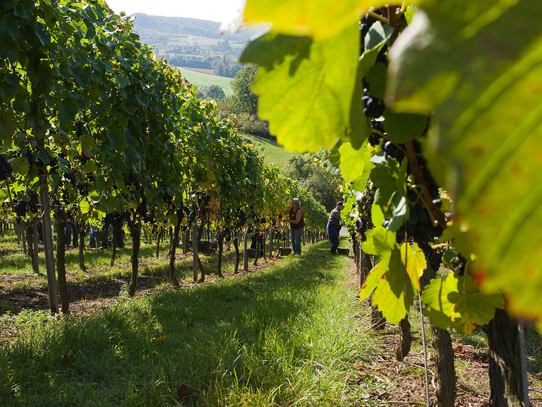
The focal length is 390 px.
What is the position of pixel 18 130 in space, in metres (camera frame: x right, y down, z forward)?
(-2.08, -0.60, 3.21)

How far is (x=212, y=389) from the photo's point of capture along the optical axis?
2.63 m

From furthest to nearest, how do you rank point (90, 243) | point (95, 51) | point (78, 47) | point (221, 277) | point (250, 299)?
point (90, 243)
point (221, 277)
point (250, 299)
point (95, 51)
point (78, 47)

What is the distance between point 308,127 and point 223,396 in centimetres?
245

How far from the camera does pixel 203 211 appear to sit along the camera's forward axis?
313 inches

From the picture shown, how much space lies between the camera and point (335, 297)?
5382 mm

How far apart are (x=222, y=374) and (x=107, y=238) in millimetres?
13206

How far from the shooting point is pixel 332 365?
3107 millimetres

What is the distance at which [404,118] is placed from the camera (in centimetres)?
53

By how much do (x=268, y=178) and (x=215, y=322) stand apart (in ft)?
28.8

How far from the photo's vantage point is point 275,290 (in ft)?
20.8

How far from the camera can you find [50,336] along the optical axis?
3.46 metres

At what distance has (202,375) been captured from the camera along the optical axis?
277 cm

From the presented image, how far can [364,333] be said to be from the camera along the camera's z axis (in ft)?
12.4

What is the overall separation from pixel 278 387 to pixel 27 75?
293 centimetres

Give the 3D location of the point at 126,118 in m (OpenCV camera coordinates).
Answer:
(-1.62, -0.95, 4.38)

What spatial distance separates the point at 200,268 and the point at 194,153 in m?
2.89

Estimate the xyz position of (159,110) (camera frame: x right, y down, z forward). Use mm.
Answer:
(-1380, -1145, 4810)

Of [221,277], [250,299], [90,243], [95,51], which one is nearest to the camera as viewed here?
[95,51]

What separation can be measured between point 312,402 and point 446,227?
2.12 m

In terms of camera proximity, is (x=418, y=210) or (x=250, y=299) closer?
(x=418, y=210)

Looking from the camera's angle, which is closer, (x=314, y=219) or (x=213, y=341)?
(x=213, y=341)

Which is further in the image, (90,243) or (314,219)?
(314,219)
